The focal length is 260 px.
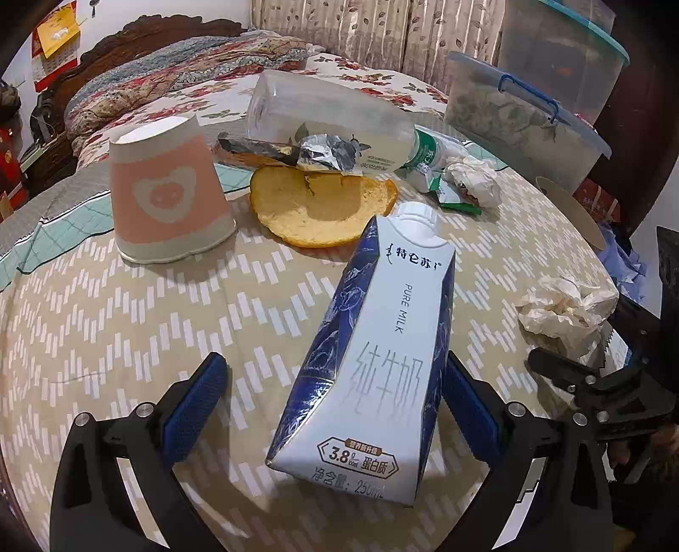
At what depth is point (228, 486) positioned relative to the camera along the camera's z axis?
81 millimetres

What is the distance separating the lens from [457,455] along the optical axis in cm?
10.0

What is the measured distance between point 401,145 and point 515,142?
505mm

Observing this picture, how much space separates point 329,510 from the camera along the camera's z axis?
81 mm

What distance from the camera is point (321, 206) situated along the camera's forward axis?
0.174m

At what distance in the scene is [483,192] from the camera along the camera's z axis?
0.197 m

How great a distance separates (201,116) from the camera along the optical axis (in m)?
0.526

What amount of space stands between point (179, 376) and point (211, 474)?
5.0cm

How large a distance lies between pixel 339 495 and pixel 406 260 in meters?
0.107

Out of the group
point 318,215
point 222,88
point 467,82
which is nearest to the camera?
point 318,215

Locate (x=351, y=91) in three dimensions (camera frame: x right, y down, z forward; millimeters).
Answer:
(14, -151, 162)

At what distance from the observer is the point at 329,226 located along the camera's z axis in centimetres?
17.0

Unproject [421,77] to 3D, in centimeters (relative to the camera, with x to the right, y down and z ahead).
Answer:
(45.7, -107.2, 96.4)

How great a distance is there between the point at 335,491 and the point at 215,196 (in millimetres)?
168

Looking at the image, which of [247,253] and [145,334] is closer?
[145,334]

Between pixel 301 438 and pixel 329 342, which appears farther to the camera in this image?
pixel 329 342

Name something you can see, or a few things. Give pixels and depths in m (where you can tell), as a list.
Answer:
- zigzag tablecloth [127,323]: 0.115 m
- clear plastic bottle [327,123]
- upturned pink paper cup [166,200]: 0.113 m
- floral cover [170,72]
- yellow peel [323,208]: 0.174 m
- blue-and-white milk carton [382,361]: 0.077 m

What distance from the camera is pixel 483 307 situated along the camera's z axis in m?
0.158
